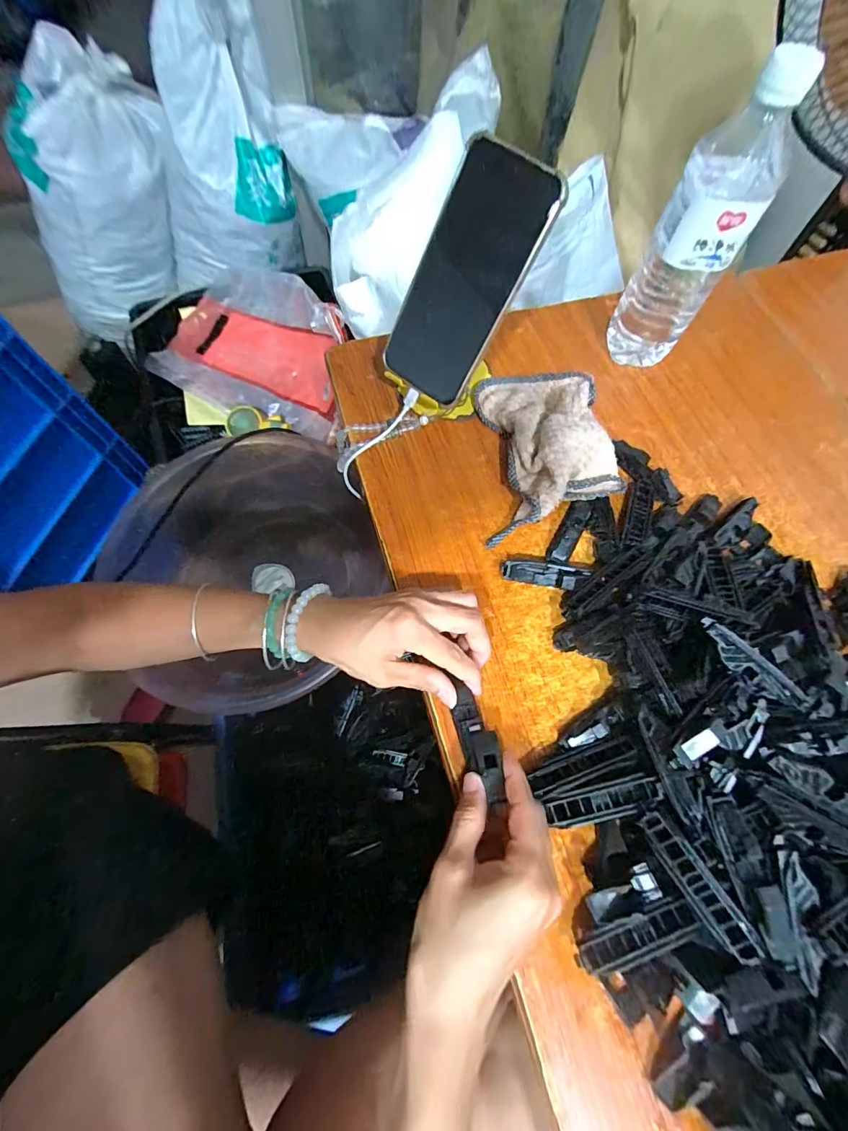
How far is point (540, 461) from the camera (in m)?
0.356
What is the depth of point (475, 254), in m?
0.331
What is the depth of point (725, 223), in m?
0.340
